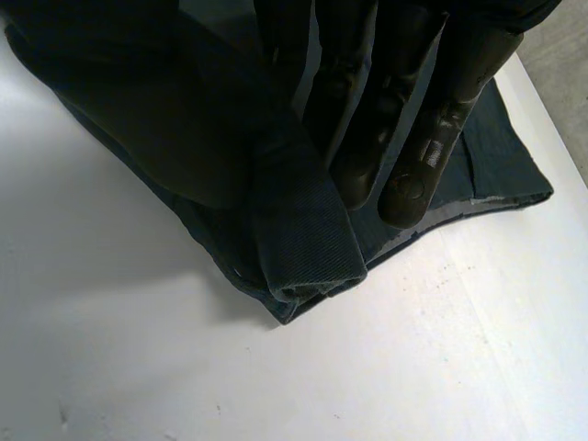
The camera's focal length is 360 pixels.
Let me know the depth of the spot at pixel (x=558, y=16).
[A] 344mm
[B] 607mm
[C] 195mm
B
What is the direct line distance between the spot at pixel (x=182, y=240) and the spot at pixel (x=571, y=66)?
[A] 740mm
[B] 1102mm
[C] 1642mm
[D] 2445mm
A
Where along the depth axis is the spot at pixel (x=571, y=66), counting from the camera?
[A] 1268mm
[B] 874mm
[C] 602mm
C
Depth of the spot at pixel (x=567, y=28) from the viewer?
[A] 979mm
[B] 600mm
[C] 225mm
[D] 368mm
B
